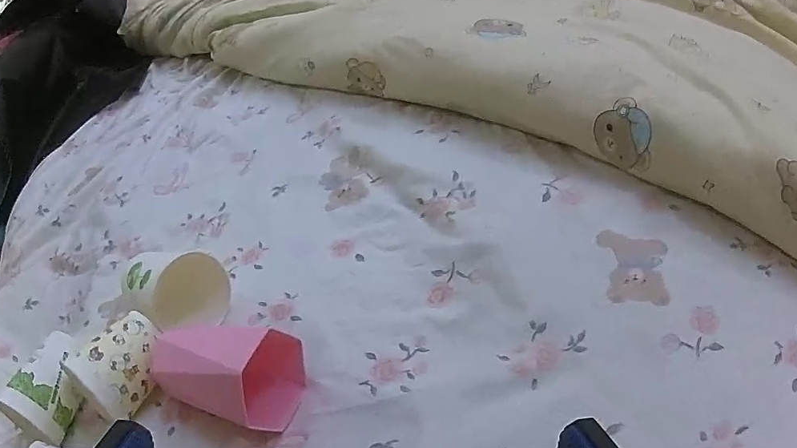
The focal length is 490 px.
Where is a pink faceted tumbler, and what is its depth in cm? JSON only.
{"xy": [239, 377], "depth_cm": 27.4}
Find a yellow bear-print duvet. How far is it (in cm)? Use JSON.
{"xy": [656, 32], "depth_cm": 36.2}
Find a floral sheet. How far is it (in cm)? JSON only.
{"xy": [456, 312], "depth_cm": 33.3}
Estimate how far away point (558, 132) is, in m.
0.37
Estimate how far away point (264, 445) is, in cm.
30.7
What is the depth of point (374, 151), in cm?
46.3
